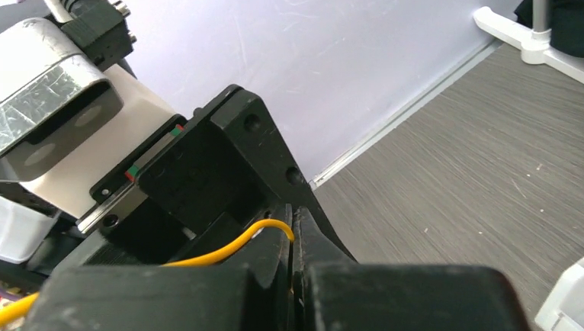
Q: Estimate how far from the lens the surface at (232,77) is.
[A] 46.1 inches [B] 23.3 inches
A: [B] 23.3 inches
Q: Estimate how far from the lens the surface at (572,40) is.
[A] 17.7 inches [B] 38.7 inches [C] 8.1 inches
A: [A] 17.7 inches
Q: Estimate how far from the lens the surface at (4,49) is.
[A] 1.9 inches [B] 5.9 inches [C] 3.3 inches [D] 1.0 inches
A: [C] 3.3 inches
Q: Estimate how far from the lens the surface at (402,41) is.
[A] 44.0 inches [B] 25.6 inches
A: [B] 25.6 inches
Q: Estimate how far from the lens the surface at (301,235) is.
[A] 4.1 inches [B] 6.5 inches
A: [A] 4.1 inches
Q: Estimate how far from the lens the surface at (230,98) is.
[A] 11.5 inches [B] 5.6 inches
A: [B] 5.6 inches
